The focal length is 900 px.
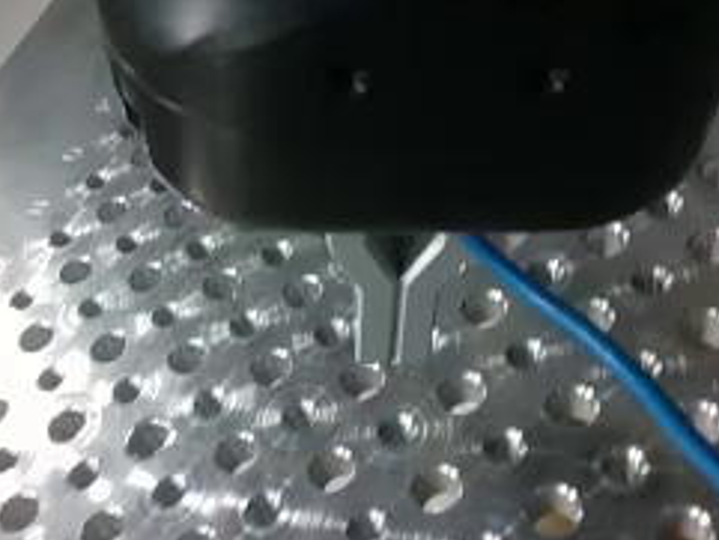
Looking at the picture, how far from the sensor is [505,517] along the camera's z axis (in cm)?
15.3

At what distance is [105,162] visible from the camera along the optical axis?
243 mm

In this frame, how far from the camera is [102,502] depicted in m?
0.173

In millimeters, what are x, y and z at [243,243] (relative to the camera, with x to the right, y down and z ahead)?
(-27, -6, 210)

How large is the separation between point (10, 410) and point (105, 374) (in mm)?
22

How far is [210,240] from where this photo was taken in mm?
214

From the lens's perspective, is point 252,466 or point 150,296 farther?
point 150,296

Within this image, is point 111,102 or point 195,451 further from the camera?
point 111,102

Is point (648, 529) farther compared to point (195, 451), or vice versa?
point (195, 451)

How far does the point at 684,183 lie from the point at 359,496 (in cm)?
9.4

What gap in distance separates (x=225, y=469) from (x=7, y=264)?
0.300 feet

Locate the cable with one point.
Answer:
[669,422]

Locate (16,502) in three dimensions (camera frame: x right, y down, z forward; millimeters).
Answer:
(-68, 46, 177)

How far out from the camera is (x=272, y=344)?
0.620 feet

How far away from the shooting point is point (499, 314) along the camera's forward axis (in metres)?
0.181

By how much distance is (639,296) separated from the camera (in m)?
0.176

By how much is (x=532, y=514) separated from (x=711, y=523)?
0.091ft

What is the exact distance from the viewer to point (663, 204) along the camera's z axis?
187 mm
